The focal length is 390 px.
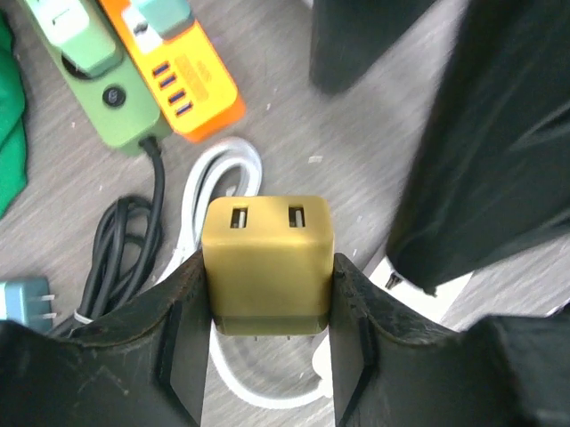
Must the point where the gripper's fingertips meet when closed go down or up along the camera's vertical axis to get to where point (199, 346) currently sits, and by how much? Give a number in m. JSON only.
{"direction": "down", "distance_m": 0.023}

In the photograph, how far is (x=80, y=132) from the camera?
0.927 feet

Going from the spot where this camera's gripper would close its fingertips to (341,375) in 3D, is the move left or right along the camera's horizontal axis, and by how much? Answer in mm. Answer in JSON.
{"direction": "right", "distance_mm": 23}

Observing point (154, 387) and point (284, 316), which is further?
point (284, 316)

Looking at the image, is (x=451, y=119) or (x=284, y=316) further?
(x=284, y=316)

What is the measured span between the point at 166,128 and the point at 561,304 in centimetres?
29.3

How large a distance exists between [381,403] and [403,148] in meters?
0.222

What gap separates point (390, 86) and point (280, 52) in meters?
0.081

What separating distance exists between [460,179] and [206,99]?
0.214m

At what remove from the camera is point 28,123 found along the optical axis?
0.285m

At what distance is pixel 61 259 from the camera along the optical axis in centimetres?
28.0

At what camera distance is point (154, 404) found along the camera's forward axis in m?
0.076

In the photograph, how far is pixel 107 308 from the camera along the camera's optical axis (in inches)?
10.01

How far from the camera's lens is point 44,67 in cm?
28.6

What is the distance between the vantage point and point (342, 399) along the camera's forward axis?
0.359 ft

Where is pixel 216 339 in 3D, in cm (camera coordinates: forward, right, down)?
(24.6, -4.4, 8.1)

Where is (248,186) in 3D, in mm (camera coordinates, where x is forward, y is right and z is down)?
(244, -24, -17)

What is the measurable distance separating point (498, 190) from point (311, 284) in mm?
69

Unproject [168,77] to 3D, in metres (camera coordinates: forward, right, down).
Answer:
(0.248, -0.076, -0.088)

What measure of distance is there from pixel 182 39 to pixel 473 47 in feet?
0.782

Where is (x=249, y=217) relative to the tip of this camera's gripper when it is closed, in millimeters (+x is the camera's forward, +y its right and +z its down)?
(-29, -4, -18)

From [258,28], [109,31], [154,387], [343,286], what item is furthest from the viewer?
[258,28]

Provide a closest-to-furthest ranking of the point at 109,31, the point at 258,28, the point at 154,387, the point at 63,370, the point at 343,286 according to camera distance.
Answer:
the point at 63,370, the point at 154,387, the point at 343,286, the point at 109,31, the point at 258,28

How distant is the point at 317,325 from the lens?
130 millimetres

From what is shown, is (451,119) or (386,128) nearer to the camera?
(451,119)

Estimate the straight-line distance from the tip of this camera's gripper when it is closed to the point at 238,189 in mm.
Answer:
125

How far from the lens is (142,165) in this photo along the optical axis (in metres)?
0.279
